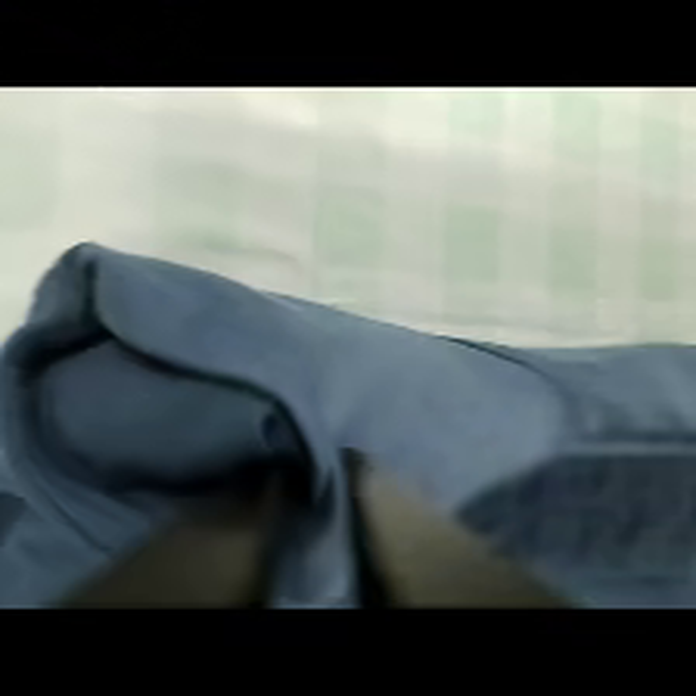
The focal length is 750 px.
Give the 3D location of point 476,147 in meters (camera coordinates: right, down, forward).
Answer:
(0.082, -0.114, 0.401)

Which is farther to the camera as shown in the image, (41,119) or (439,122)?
(439,122)

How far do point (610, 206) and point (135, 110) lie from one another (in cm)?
29.0

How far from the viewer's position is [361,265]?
363 millimetres

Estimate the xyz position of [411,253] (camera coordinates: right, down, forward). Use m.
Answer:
(0.044, -0.054, 0.378)

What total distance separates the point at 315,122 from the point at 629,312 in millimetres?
236

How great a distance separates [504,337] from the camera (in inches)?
16.12

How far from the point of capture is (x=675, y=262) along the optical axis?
19.05 inches

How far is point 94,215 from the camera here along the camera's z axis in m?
0.300

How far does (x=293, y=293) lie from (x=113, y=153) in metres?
0.098

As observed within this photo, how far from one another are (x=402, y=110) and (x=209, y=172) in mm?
113

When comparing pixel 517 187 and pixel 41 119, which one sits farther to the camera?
pixel 517 187

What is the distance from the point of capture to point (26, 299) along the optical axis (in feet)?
0.939

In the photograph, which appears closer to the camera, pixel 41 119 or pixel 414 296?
pixel 41 119

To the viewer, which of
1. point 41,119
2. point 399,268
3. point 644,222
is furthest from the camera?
point 644,222

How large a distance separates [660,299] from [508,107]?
0.164 m

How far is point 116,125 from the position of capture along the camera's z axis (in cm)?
30.6

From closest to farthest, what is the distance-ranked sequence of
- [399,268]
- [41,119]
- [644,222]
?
[41,119] → [399,268] → [644,222]

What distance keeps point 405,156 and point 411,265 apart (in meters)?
0.055

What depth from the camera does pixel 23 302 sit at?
28.6cm

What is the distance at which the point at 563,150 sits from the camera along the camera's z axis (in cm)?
43.4

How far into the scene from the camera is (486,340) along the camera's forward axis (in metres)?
0.402

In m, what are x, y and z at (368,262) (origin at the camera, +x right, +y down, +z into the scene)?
(0.021, -0.048, 0.365)
